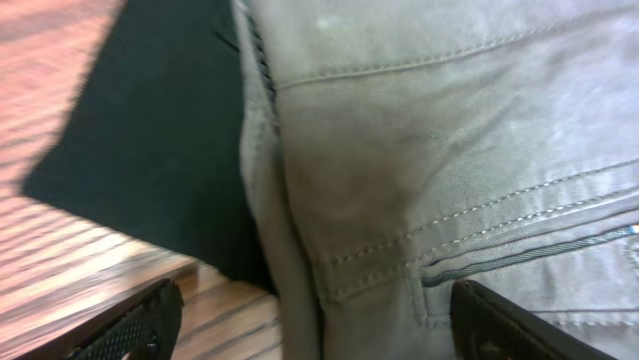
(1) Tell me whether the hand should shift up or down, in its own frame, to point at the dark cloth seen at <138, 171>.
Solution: Move the gripper up.
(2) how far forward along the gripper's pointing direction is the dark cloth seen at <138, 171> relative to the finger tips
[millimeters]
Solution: Roughly 24 millimeters ahead of the tips.
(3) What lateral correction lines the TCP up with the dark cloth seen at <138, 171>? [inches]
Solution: 2.3 inches left, approximately.
